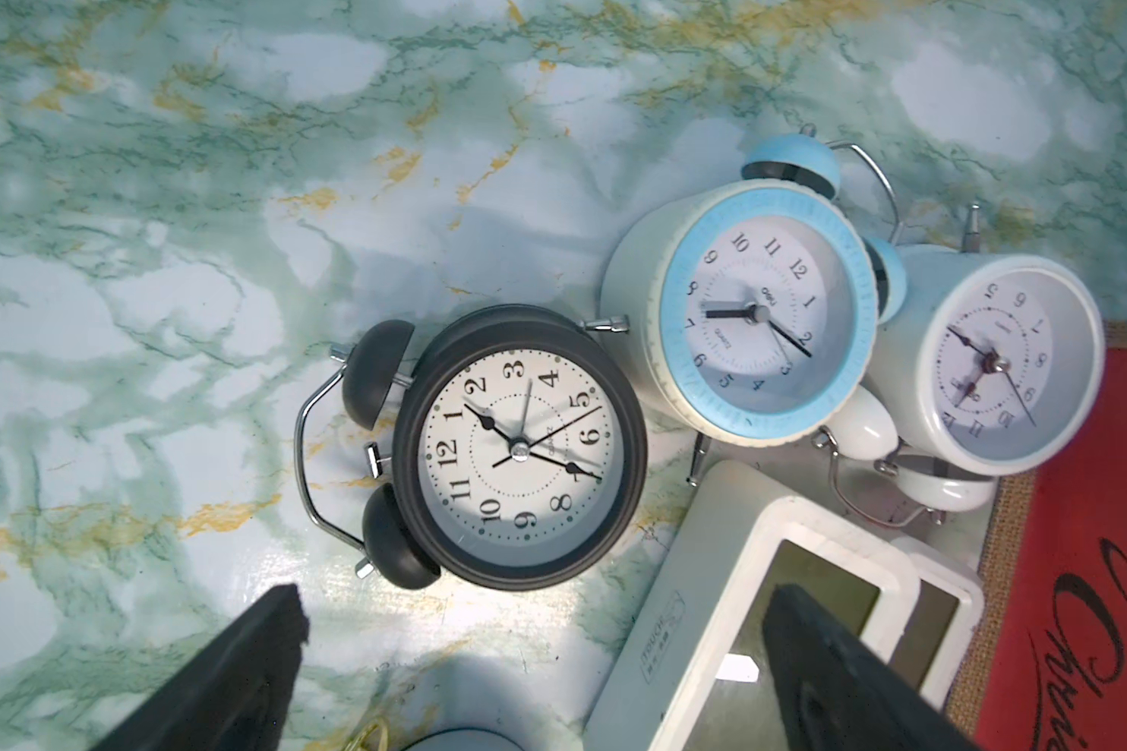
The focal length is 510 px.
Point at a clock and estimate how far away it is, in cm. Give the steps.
Pixel: (740, 274)
Opposite edges: (687, 198), (825, 419)
Span in pixels = sqrt((825 - 687)^2 + (419 - 198)^2) = 261 px
Actual span ≈ 8.2 cm
Depth = focal length * actual span / span in pixels = 510 * 8.2 / 261 = 16.0 cm
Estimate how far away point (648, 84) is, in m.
0.21
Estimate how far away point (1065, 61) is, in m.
0.24
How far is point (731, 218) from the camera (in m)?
0.16
